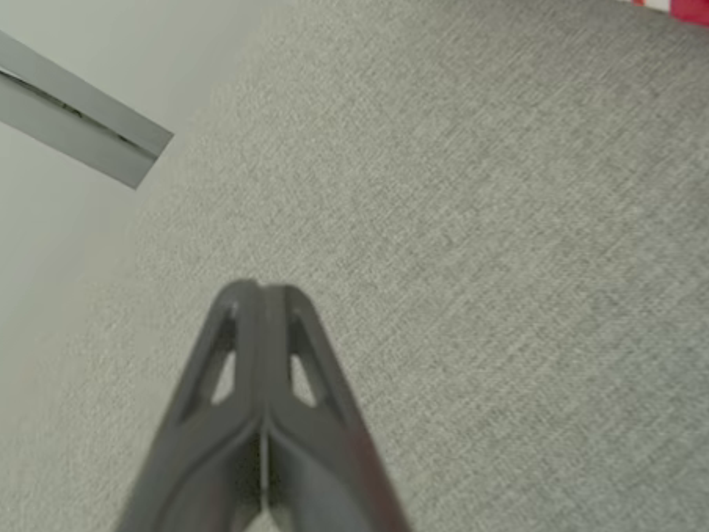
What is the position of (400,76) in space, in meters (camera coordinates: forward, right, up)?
(0.265, 0.015, 0.064)

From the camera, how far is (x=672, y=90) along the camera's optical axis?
0.605 feet

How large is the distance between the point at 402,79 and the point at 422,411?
11.7 centimetres

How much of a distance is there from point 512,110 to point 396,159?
4.2 centimetres

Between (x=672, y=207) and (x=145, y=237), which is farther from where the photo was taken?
(x=145, y=237)

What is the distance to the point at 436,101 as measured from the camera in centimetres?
24.5

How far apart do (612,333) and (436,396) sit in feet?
0.15

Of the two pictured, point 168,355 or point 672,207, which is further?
point 168,355

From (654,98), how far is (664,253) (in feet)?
0.13

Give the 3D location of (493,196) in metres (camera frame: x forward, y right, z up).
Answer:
(0.212, 0.036, 0.018)

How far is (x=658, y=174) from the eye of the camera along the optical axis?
7.06 inches

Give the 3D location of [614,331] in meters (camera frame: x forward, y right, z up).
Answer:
(0.173, 0.053, -0.014)

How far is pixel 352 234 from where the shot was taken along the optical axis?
248 mm

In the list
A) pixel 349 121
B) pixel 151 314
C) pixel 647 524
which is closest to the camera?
pixel 647 524

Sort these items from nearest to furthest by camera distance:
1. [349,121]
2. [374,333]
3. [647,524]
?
[647,524], [374,333], [349,121]

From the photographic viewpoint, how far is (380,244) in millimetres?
237

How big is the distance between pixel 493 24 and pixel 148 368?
188mm

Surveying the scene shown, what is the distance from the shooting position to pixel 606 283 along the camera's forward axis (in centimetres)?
17.8

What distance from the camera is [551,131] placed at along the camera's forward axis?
20.6cm

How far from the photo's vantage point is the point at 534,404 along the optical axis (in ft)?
0.59

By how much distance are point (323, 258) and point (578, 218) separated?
8.9 centimetres

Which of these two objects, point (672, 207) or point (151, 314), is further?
point (151, 314)

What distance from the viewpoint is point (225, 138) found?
35.9 cm
